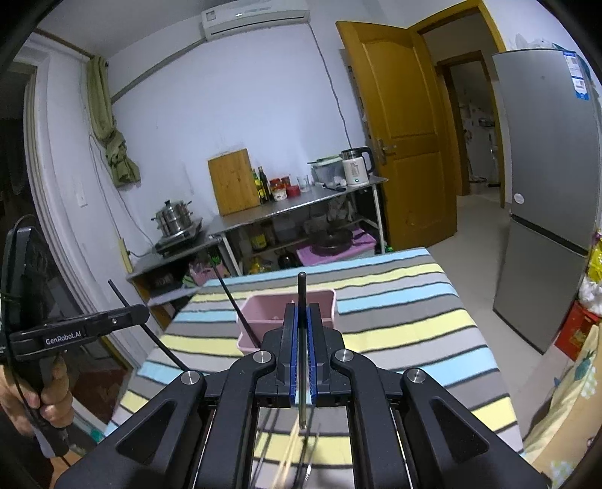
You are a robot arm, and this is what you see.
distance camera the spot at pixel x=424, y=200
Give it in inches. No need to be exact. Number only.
65
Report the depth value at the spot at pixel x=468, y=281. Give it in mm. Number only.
1321
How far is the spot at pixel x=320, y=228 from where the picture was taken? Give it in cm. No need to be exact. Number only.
172
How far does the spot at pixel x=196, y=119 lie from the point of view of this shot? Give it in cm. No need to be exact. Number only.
139
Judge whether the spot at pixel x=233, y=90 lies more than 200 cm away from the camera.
No.
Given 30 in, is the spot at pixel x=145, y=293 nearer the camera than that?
No.
